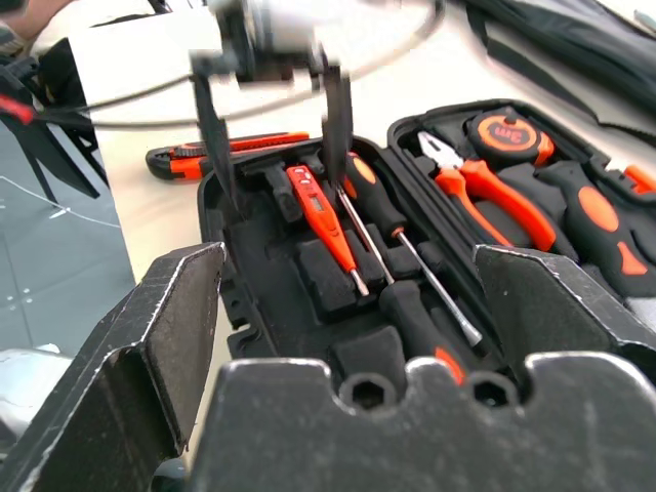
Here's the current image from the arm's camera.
**Question:** does the camera sit more than 620 millimetres from the spot at pixel column 80, row 19
Yes or no?
**Answer:** Yes.

**Question:** How far back from the lens is the spot at pixel column 469, row 134? Give it in mm.
**Answer:** 324 millimetres from the camera.

**Question:** depth from camera for the spot at pixel column 194, row 312
Give it in mm.
**Answer:** The camera is 77 millimetres from the spot at pixel column 194, row 312.

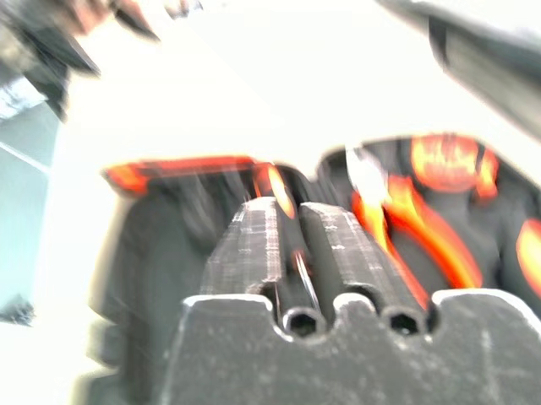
**Question:** does the camera sit more than 150 millimetres from the spot at pixel column 248, row 257
Yes or no?
**Answer:** No.

**Question:** How far back from the lens is the spot at pixel column 480, row 332? Give it in mm.
**Answer:** 51 millimetres from the camera.

**Question:** depth from camera for the spot at pixel column 142, row 150
Give it in mm.
**Answer:** The camera is 347 millimetres from the spot at pixel column 142, row 150.

